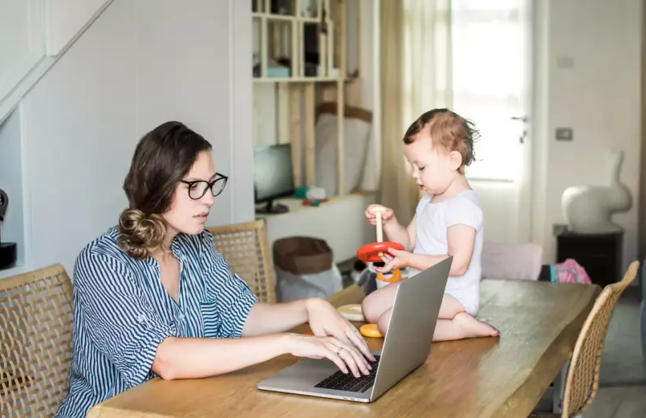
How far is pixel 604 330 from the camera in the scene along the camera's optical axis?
246 centimetres

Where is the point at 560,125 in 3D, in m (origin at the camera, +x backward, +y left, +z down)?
(-6.70, -1.63, -0.57)

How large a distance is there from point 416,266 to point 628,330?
3.60 m

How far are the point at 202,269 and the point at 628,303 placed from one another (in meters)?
4.51

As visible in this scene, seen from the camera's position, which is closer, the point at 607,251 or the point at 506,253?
the point at 506,253

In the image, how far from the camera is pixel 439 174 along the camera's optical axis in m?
2.48

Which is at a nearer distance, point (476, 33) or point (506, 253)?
point (506, 253)

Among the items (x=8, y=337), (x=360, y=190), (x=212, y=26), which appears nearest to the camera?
(x=8, y=337)

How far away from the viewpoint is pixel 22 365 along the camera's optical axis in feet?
7.31

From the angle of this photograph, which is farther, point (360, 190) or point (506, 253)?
point (360, 190)

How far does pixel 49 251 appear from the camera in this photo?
313cm

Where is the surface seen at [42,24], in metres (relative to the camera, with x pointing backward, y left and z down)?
(-3.04, 0.86, -0.57)

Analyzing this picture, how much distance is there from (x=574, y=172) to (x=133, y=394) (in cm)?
527

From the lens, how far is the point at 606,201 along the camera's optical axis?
20.7 feet

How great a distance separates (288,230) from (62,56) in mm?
2952

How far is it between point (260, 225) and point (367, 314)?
771 mm

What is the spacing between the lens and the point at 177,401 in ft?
6.03

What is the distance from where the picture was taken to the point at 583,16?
6.57m

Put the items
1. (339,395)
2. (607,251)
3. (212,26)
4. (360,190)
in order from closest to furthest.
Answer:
(339,395) → (212,26) → (607,251) → (360,190)

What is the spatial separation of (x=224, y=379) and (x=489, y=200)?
5170mm

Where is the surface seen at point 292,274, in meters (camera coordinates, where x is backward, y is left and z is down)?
(-5.34, 0.17, 0.36)

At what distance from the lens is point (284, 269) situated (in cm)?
536

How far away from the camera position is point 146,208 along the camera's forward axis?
2146mm
